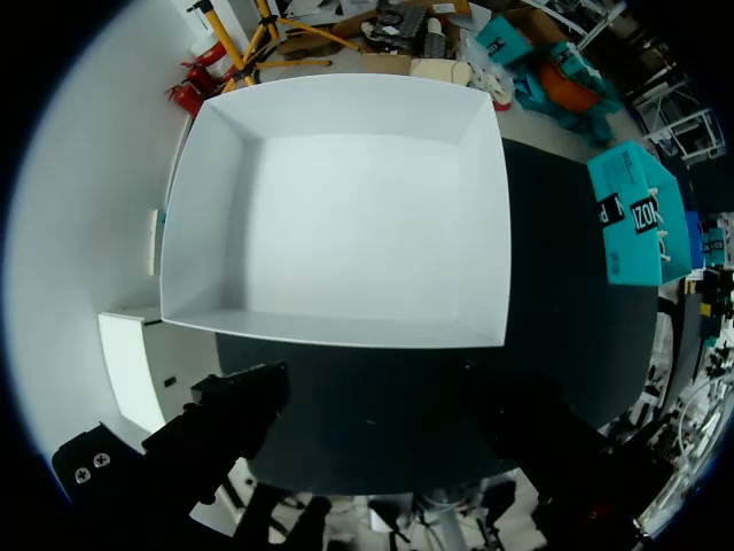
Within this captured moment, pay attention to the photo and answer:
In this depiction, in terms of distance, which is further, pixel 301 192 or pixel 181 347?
pixel 181 347

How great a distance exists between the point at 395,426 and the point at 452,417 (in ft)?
0.321

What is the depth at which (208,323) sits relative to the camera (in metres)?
0.222

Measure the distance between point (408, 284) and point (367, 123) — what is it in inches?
9.93

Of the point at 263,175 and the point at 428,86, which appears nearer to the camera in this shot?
the point at 428,86

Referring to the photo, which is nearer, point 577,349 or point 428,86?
point 428,86

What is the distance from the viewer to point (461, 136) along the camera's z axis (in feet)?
1.027

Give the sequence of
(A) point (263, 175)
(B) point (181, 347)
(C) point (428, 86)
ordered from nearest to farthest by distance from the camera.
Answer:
(C) point (428, 86), (A) point (263, 175), (B) point (181, 347)

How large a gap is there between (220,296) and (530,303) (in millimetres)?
512

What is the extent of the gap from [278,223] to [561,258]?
0.493 m

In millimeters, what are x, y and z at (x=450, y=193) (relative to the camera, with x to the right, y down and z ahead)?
(118, -136, 344)

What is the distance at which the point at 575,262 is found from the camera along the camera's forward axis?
1.140 ft

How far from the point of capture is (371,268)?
34.4 centimetres

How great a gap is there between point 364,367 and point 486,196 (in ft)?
0.940

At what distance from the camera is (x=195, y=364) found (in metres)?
0.986

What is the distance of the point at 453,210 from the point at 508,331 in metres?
0.213

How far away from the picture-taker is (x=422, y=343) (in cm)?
20.9

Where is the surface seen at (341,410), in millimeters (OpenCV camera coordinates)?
(-51, 205, 346)

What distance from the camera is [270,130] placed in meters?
0.315

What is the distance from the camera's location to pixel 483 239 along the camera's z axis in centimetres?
26.1

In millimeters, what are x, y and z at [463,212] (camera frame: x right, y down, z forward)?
(132, -100, 327)

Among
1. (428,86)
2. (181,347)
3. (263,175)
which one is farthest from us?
(181,347)

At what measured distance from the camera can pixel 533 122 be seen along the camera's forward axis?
41.76 inches
